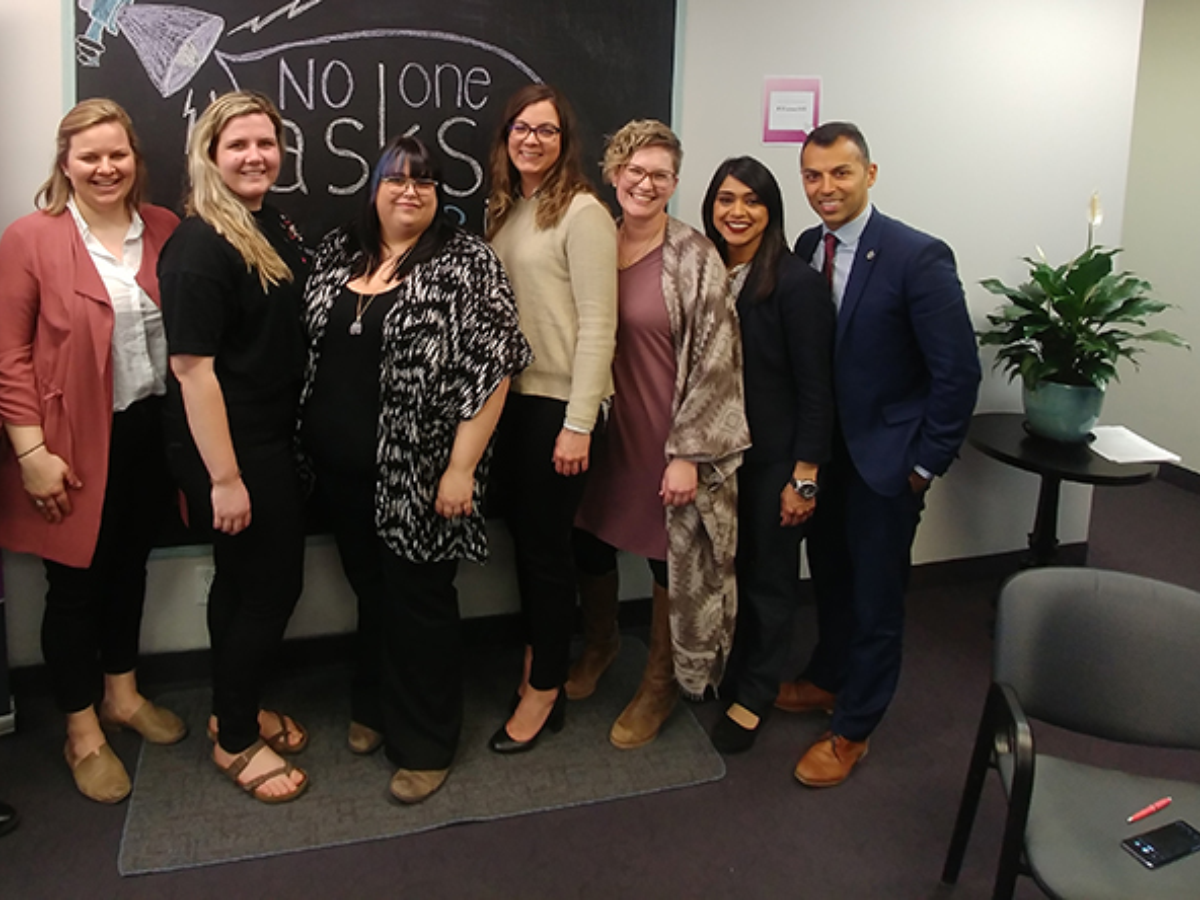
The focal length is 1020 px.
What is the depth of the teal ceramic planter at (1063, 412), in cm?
318.6
